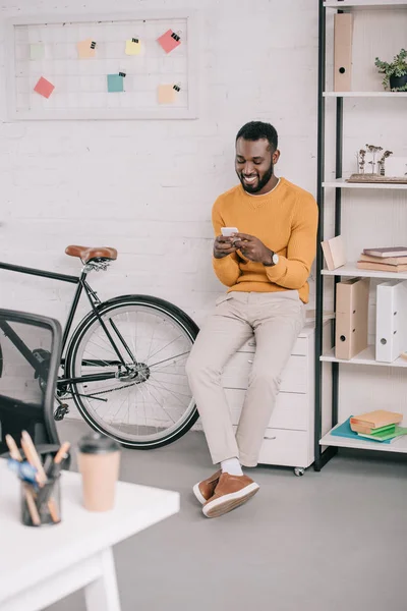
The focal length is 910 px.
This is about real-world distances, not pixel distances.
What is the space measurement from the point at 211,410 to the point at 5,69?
1.98 meters

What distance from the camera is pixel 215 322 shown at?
3674 millimetres

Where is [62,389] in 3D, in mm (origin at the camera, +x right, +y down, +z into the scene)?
(-637, 379, 4094)

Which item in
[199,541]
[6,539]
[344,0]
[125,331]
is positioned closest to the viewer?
[6,539]

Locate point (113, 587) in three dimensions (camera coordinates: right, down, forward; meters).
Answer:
(-0.16, 0.51, 1.63)

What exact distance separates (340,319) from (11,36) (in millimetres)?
2036

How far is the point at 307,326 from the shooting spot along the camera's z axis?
3793mm

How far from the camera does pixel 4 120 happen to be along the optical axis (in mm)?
4340

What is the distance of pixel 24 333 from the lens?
234 centimetres

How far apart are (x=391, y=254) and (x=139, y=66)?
1.44 meters

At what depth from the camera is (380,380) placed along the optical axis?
12.9 feet

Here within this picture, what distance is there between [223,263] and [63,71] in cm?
129

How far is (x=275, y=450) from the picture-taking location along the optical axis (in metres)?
3.68

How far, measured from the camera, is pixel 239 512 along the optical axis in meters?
3.29

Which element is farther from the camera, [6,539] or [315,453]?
[315,453]

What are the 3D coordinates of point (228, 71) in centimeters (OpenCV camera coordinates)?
(11, -102, 395)

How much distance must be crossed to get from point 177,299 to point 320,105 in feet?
3.85

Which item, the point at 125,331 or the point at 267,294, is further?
the point at 125,331

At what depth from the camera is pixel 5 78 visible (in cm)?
430

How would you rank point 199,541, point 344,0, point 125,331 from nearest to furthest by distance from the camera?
point 199,541, point 344,0, point 125,331

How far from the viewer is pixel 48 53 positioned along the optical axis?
4.21 metres

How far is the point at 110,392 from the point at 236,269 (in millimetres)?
1079
